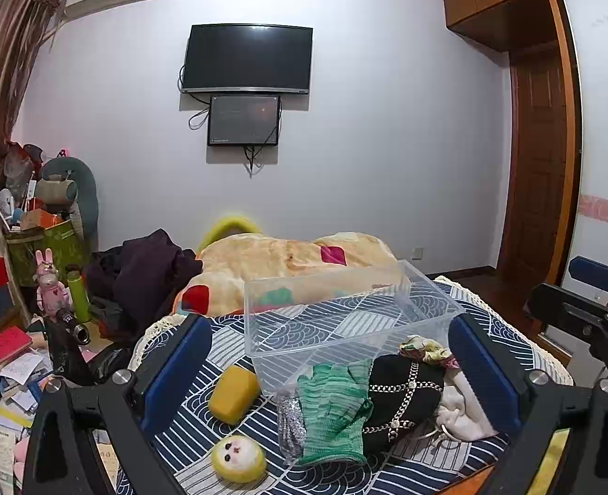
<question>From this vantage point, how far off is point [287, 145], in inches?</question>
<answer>around 63.9 inches</answer>
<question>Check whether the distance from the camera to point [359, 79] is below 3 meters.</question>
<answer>yes</answer>
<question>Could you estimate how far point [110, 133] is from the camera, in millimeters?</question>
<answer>around 1353 millimeters</answer>
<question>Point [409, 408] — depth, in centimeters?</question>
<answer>around 21.0 centimeters</answer>
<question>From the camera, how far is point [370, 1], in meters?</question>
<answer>around 1.406 meters</answer>
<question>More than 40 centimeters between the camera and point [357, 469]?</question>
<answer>no</answer>
